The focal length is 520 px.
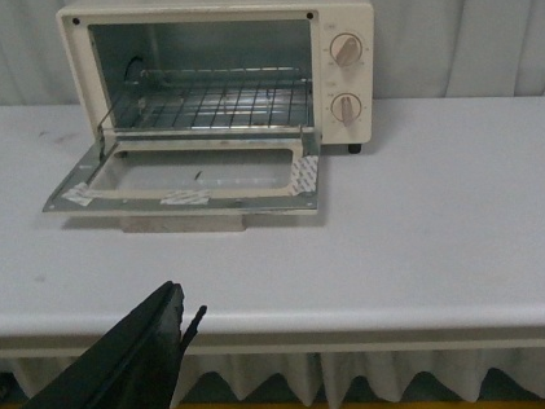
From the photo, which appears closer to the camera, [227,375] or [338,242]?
[338,242]

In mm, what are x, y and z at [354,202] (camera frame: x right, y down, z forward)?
(93, -2, 584)

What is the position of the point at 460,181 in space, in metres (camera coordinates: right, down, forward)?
(0.232, -0.028, 0.617)

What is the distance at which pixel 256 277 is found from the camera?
1.624ft

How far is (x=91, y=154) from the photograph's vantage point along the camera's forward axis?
64.5 cm

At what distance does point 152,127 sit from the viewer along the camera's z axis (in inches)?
26.94

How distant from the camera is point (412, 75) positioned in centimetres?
77.2

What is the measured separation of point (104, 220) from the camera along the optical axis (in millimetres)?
595

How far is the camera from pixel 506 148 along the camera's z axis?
2.262 feet

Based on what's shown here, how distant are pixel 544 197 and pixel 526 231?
78mm

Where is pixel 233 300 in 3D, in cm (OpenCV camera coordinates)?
(-3.4, 8.6, 47.6)

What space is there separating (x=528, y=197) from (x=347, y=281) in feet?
0.853

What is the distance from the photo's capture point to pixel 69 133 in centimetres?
79.2

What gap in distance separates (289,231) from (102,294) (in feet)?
0.621

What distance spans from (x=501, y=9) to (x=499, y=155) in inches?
8.61

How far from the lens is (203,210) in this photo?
53.7 cm

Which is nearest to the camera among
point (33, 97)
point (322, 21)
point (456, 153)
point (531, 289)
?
point (531, 289)

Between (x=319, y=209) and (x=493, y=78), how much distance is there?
15.33 inches

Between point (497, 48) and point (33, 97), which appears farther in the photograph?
point (33, 97)

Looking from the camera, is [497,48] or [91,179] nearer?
[91,179]

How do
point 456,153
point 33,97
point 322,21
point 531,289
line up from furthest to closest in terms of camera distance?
point 33,97 → point 456,153 → point 322,21 → point 531,289

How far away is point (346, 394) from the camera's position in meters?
1.105

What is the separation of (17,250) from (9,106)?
43.8cm
